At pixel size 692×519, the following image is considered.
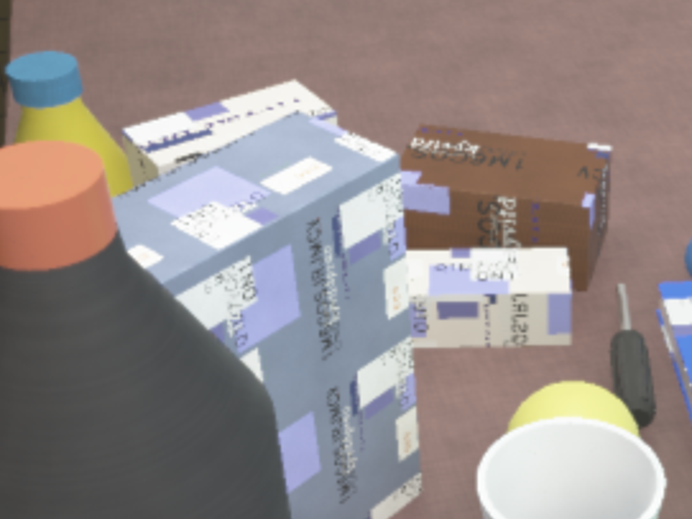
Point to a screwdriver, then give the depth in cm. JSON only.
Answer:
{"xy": [631, 366], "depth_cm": 70.1}

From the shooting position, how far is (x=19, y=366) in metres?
0.320

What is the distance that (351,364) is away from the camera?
0.585 metres

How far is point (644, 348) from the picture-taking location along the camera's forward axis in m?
0.720

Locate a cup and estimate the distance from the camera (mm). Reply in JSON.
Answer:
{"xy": [570, 502], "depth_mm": 577}

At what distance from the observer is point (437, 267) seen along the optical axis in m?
0.762

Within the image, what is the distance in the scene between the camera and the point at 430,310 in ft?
2.451

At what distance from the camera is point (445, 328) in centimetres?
75.3
